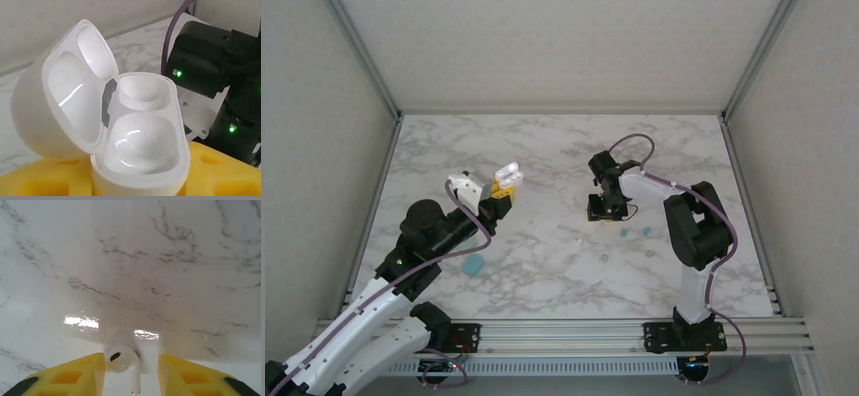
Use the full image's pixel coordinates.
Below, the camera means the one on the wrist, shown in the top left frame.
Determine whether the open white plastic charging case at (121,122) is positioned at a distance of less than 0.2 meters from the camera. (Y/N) Y.
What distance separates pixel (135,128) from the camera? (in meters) 0.081 meters.
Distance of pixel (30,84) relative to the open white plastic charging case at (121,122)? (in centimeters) 2.7 centimeters.
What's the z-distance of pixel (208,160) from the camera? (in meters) 0.080 meters.
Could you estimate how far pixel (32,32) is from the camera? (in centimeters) 67.4 centimeters.
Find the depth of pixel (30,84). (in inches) 2.4 inches.
